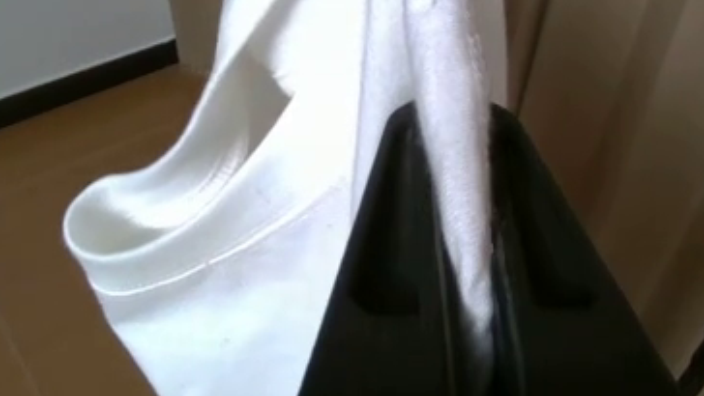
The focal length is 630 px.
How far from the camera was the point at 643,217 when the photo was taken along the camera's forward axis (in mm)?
915

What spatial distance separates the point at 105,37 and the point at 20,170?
0.481 m

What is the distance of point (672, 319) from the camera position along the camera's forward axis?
3.243ft

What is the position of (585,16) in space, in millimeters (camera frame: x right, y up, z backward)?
(309, 240, -787)

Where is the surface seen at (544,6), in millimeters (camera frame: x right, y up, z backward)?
(269, 266, -832)

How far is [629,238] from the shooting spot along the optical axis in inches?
37.85

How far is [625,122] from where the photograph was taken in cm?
84.1

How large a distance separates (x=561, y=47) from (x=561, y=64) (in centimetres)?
2.9

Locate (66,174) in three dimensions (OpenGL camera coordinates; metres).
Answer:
(-0.739, 0.064, -1.700)

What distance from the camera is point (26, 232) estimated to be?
1564 mm

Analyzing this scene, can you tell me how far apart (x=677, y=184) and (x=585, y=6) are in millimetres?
279

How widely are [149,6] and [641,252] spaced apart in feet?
5.186

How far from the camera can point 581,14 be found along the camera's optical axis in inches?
31.17

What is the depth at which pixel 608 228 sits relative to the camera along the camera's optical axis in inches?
38.88

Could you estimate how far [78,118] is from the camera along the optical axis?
186.0 cm

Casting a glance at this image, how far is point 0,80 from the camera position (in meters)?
1.816
